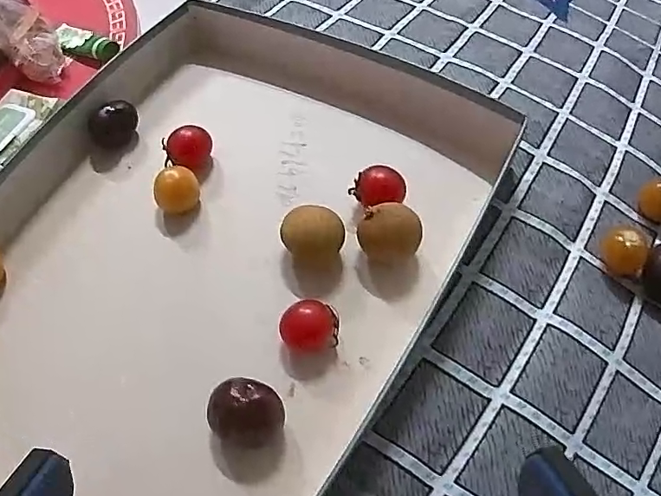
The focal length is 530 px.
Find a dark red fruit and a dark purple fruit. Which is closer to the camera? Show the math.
Dark red fruit: pixel (376, 186), depth ≈ 22.4 cm
Dark purple fruit: pixel (246, 413), depth ≈ 18.4 cm
Depths: 18.4 < 22.4
Closer: dark purple fruit
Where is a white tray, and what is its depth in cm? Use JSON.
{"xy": [121, 315], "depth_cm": 22.7}
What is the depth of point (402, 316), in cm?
21.8
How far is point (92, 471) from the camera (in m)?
0.199
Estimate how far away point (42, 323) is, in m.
0.229
